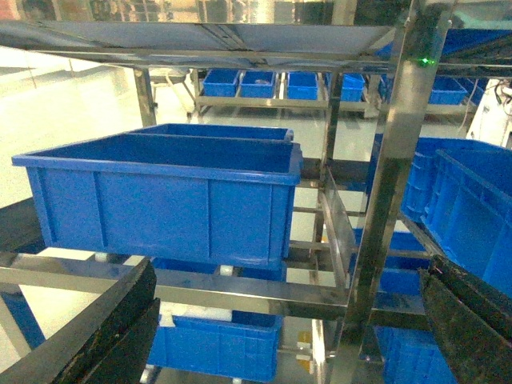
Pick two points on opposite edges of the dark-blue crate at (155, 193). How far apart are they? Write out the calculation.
Actual size ≈ 43.8 cm
Edge pixels: (31, 183), (292, 206)
Size in pixels = √((292 - 31)² + (206 - 183)²) = 262 px
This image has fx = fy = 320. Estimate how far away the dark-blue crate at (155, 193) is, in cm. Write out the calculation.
Distance from the camera = focal length × actual size / size in pixels = 320 × 43.8 / 262 = 53.5 cm
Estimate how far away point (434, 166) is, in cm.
69.2
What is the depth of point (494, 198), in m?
0.461
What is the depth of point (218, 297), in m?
0.504
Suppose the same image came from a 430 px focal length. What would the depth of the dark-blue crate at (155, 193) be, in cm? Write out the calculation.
Distance from the camera = focal length × actual size / size in pixels = 430 × 43.8 / 262 = 71.9 cm
